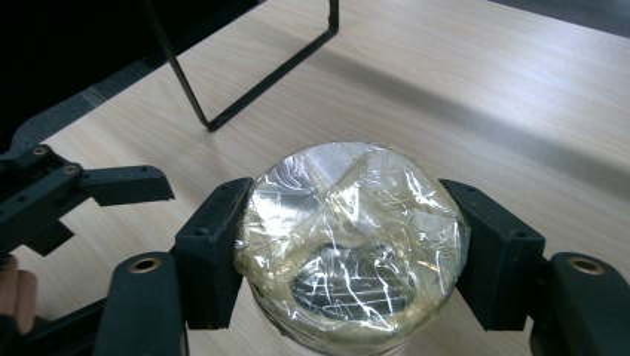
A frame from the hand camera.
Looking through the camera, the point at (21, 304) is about 15.8 centimeters away.
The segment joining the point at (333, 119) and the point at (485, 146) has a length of 13.4 centimeters.
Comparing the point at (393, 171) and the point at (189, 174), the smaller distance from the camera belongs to the point at (393, 171).
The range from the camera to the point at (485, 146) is 27.3 centimeters.
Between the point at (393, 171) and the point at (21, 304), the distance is 19.1 centimeters.
